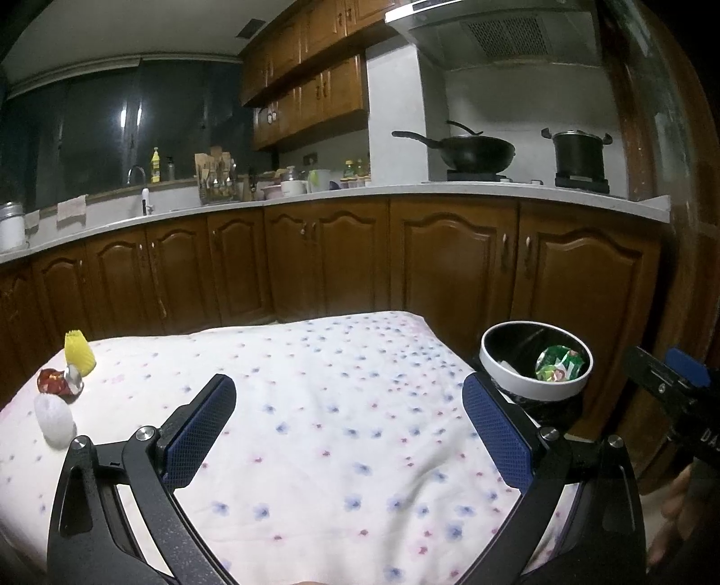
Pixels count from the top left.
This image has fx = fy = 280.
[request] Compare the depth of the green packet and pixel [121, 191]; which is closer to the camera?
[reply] The green packet
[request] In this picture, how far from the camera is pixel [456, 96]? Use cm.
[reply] 108.3 cm
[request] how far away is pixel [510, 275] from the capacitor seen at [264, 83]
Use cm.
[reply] Capacitor not found
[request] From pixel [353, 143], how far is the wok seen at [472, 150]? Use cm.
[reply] 104.3 cm
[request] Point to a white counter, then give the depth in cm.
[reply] [449, 190], 73.6 cm
